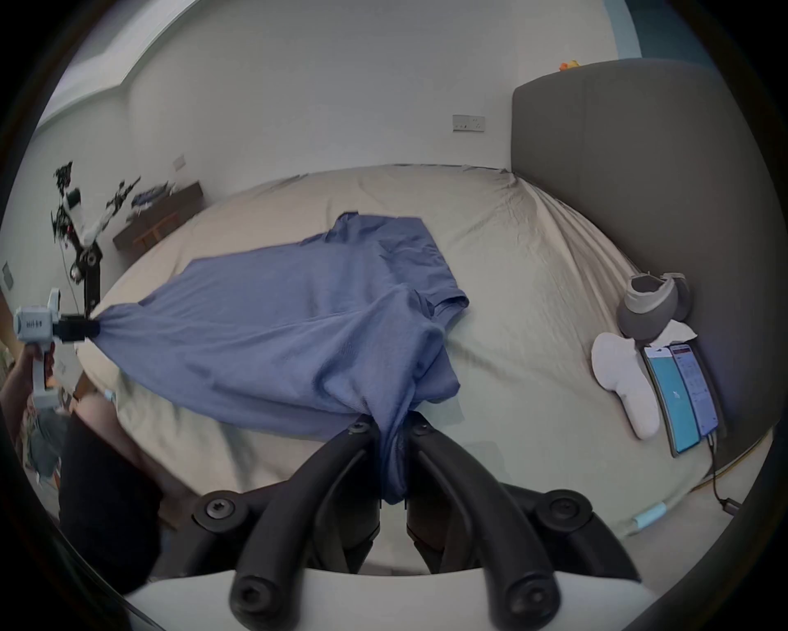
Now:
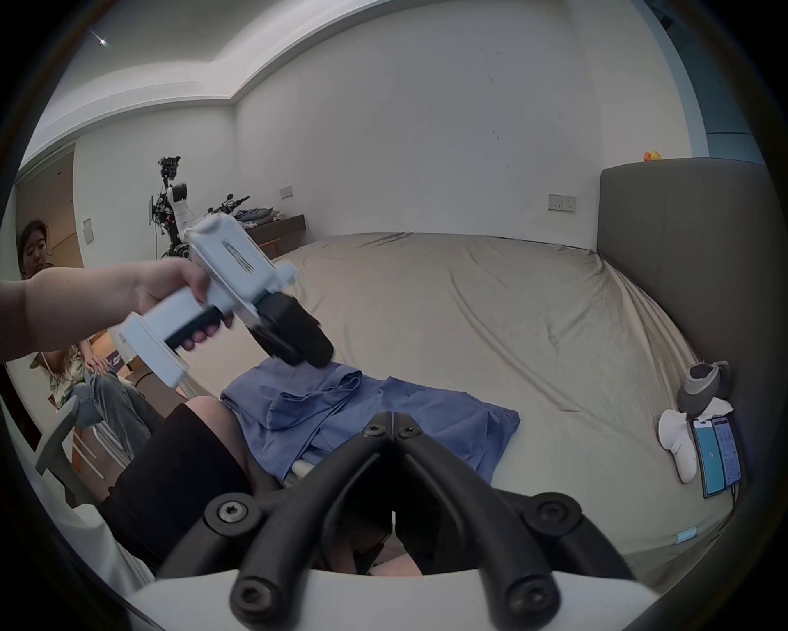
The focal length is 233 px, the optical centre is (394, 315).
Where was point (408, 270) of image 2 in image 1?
[286, 210]
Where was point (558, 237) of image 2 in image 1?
[467, 158]
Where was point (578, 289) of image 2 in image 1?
[480, 201]
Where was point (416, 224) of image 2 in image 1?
[310, 164]
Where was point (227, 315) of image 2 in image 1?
out of view
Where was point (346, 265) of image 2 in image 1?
[228, 222]
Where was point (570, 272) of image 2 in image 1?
[473, 187]
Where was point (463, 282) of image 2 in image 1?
[339, 210]
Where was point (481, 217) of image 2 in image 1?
[378, 146]
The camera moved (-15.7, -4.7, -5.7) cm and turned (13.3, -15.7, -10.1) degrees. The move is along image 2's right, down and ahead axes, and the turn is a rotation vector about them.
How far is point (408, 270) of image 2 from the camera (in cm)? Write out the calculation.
Same point in image 1: (286, 210)
Lens distortion: too large to triangulate
Depth by eye ≈ 85.9 cm
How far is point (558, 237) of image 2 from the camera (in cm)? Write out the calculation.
Same point in image 1: (467, 158)
Lens distortion: too large to triangulate
Depth by eye ≈ 112.5 cm
